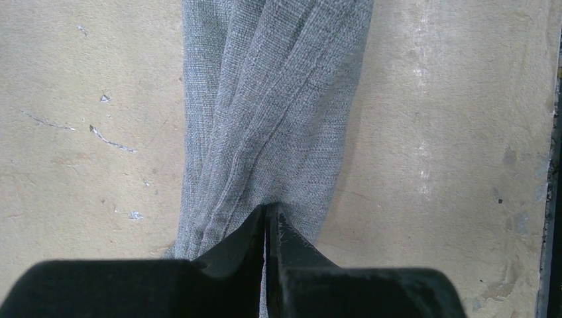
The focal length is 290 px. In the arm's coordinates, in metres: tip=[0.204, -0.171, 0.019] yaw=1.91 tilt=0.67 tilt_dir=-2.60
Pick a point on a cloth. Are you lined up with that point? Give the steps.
Cloth: at (274, 50)
Spot straight below the gripper: (274, 202)
Error right in the image ≈ 0.005 m
Error up in the image ≈ 0.075 m
Image right, in the arm's axes = (cos(yaw), sin(yaw)) = (cos(1.91), sin(1.91)) = (-0.333, 0.943)
Image up, in the arm's axes = (-sin(yaw), cos(yaw)) = (-0.943, -0.333)
Move = error right * image right + error up * image up = 0.005 * (-0.333, 0.943) + 0.075 * (-0.943, -0.333) = (-0.072, -0.020) m
Target = tip + move = (0.204, -0.171) + (-0.072, -0.020) = (0.132, -0.191) m
Length of the move = sqrt((-0.072)^2 + (-0.020)^2) = 0.075 m
Lined up (within 0.02 m)? 0.075 >= 0.02, so no
